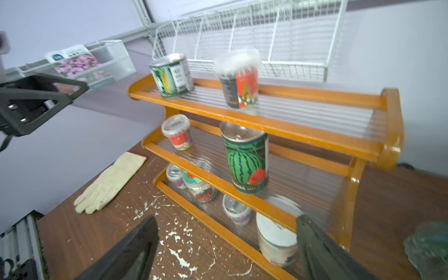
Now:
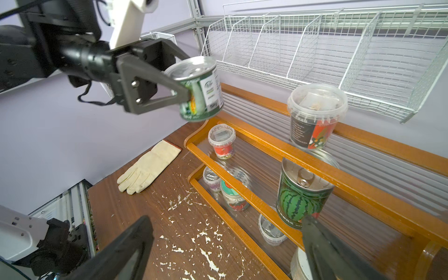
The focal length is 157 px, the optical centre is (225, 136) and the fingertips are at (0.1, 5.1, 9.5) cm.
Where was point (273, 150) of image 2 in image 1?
[210, 116]
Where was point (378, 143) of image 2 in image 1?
[300, 93]
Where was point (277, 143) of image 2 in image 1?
[214, 110]
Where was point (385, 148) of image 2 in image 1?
[306, 95]
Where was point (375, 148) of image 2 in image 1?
[295, 97]
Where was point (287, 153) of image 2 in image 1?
[221, 115]
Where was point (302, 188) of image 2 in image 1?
[236, 142]
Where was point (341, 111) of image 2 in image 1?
[253, 62]
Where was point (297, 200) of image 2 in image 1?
[238, 158]
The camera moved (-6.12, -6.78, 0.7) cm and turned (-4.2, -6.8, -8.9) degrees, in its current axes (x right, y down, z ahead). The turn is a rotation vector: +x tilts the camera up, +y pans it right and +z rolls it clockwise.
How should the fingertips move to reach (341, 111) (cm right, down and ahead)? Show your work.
Same point in image 1: (253, 62)
Lens distortion: small, but non-square pixels can throw off triangulation
Depth by eye ≈ 18.4 cm
Right of the camera ≈ 13.6 cm
Down from the camera ≈ -2.7 cm
Offset = (right, down, depth) - fingertips = (13.6, -2.7, 18.4) - (0.1, 5.1, 9.5) = (13.5, -7.8, 8.9) cm
If I closed now, would that point be between the fingertips? no
